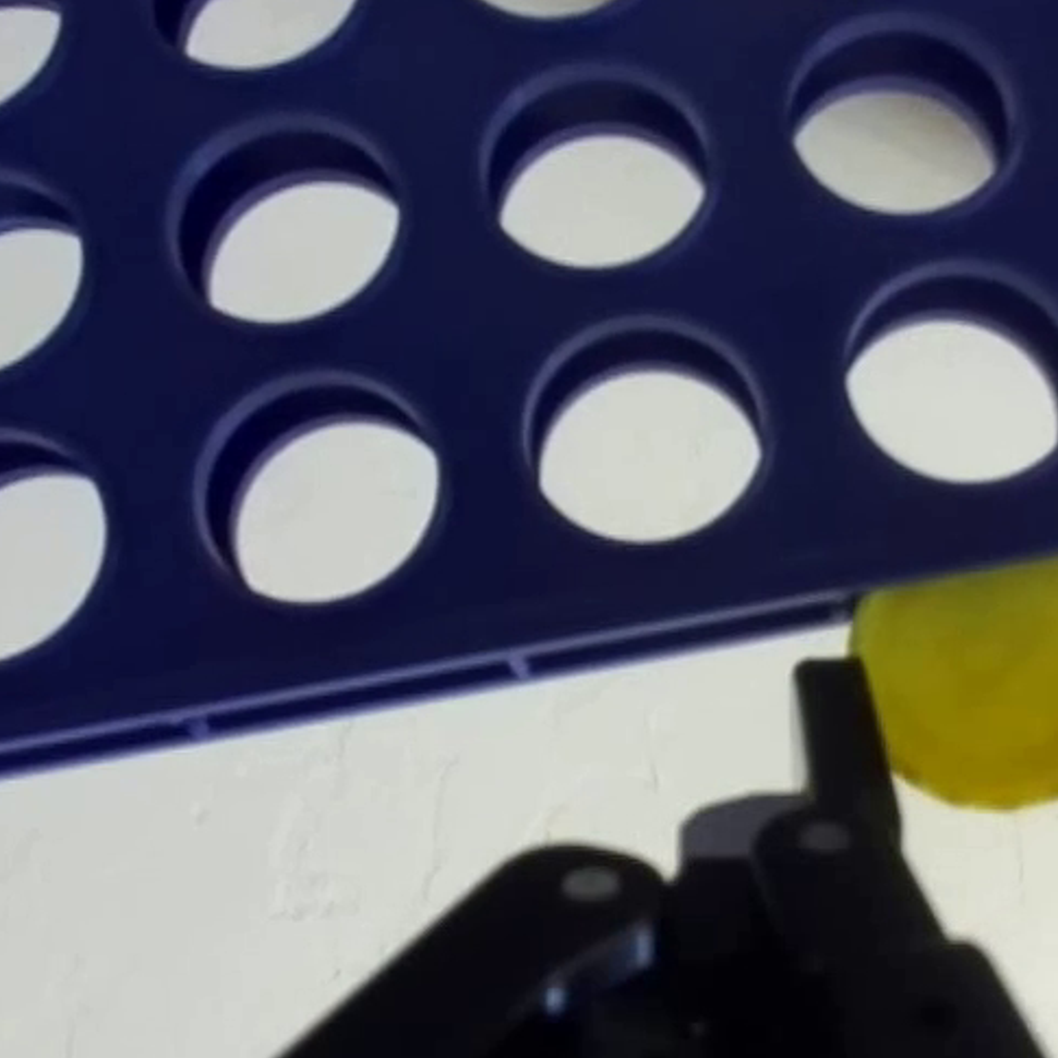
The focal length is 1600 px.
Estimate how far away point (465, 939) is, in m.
0.111
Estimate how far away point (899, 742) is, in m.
0.163
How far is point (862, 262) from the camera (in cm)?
17.4
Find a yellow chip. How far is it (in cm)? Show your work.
Location: (1000, 653)
Edge pixels: (981, 573), (1027, 804)
Size in the image = √((1027 - 981)² + (804 - 573)²) = 236 px
Real size ≈ 2.4 cm
Distance from the camera = focal length · real size / size in the image = 1600 · 2.4 / 236 = 16.3 cm
